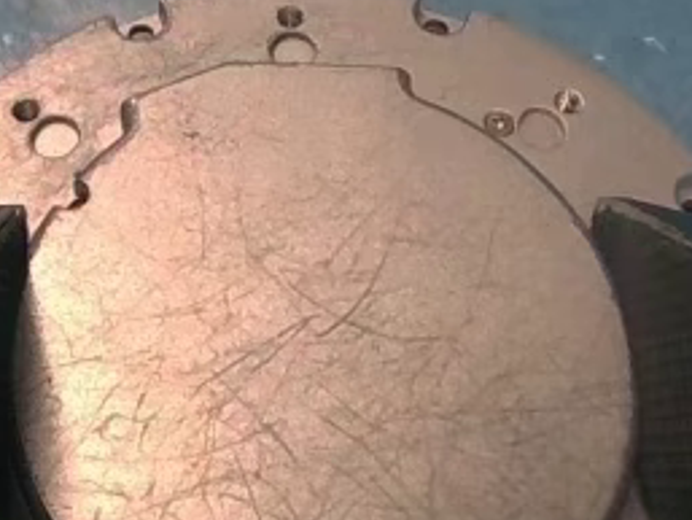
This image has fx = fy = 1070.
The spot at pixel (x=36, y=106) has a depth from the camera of 11.1cm.
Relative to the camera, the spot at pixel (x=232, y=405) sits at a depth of 9.1cm.
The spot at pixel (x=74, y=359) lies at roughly 9.1cm from the camera.
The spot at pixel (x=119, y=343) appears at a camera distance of 9.3cm.
